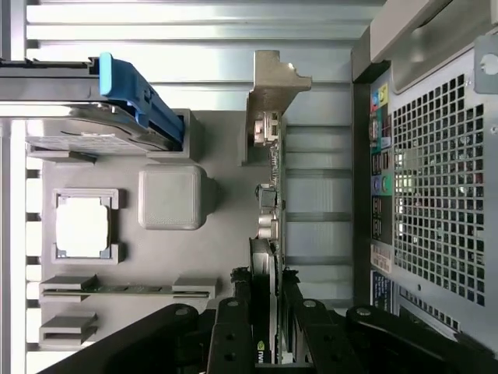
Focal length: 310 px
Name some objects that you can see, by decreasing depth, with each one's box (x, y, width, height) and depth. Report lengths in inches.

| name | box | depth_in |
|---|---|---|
| gray component holder | [41, 111, 228, 229] | 10.7 |
| gray component holder | [51, 189, 73, 76] | 10.3 |
| gray component holder | [172, 277, 46, 22] | 10.0 |
| gray component holder | [40, 275, 57, 27] | 9.9 |
| gray component holder | [39, 312, 58, 35] | 9.8 |
| gray component holder | [147, 109, 56, 55] | 9.6 |
| gray component holder | [27, 146, 69, 18] | 9.3 |
| gray component holder | [138, 165, 79, 65] | 5.2 |
| gray component holder | [474, 35, 24, 59] | 4.9 |

